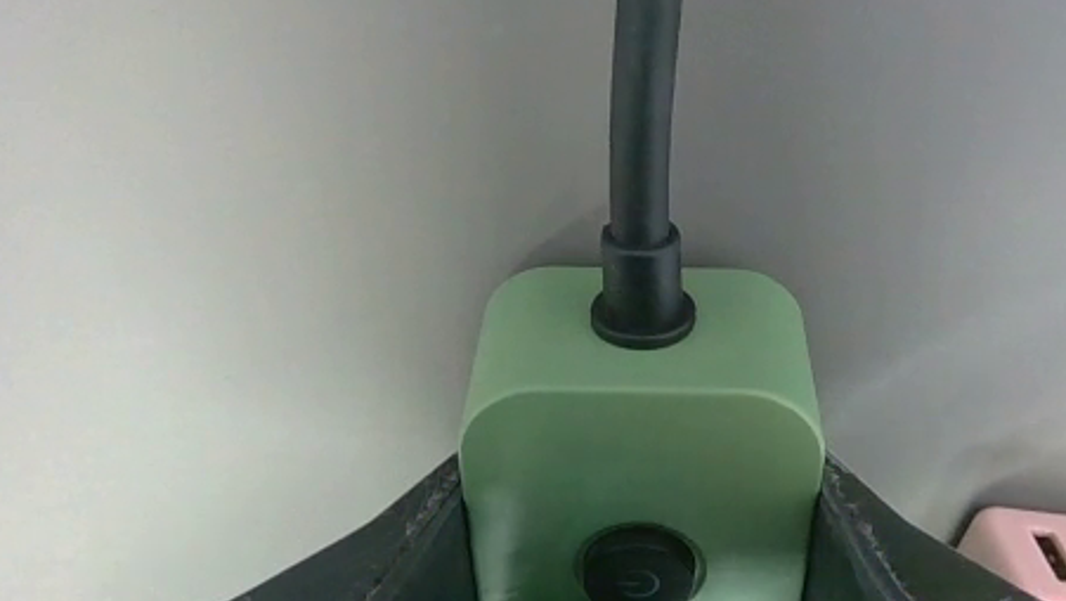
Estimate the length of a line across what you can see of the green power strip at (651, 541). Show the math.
True size ~ 4.4 cm
Opposite edges: (468, 511), (802, 566)
Apparent size = sqrt((802 - 468)**2 + (566 - 511)**2) = 338 px
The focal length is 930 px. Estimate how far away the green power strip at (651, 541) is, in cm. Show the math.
Depth = focal length * true size / apparent size = 930 * 4.4 / 338 = 12.1 cm
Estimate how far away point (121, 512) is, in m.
0.157
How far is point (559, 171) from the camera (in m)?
0.126
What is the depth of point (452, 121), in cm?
12.2
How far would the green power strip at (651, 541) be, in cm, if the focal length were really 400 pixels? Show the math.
Depth = focal length * true size / apparent size = 400 * 4.4 / 338 = 5.2 cm
